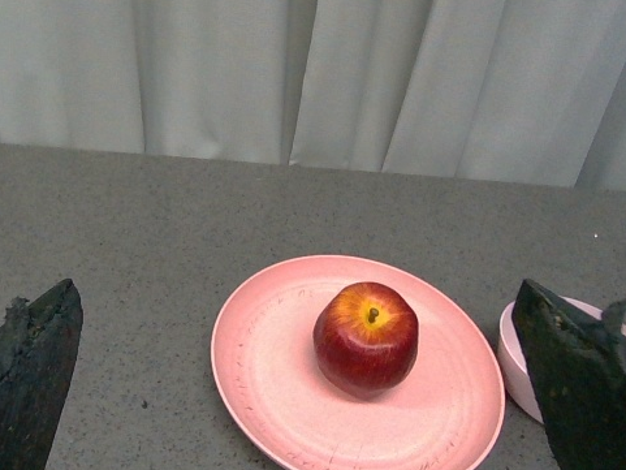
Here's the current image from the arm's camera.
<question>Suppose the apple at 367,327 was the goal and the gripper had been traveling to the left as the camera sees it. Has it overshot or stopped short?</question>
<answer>overshot</answer>
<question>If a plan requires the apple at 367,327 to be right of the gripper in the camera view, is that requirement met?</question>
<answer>yes</answer>
